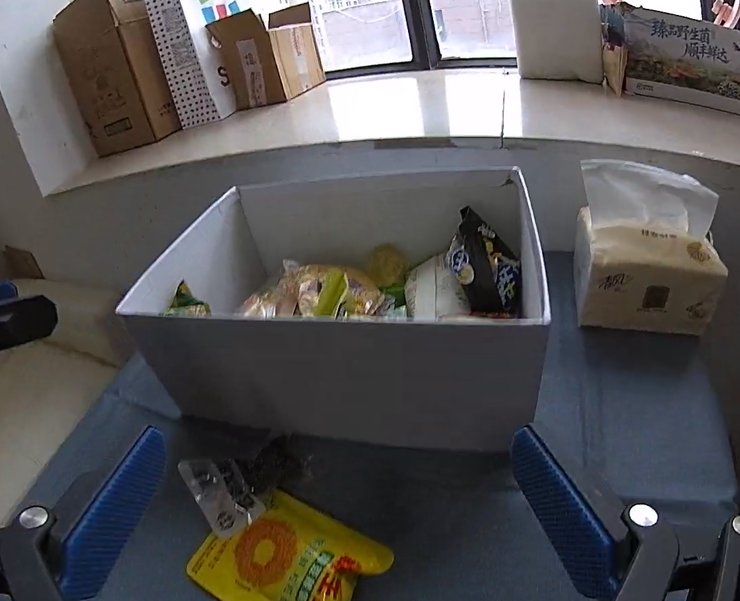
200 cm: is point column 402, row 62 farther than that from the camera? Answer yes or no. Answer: No.
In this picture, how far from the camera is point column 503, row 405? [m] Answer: It's about 0.231 m away.
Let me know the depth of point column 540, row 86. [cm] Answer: That's 58.6 cm.
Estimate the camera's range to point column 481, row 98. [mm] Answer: 540 mm from the camera.
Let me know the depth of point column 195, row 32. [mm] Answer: Somewhere near 651 mm.
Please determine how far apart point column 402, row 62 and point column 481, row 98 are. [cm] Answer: About 42.8 cm, straight-line.
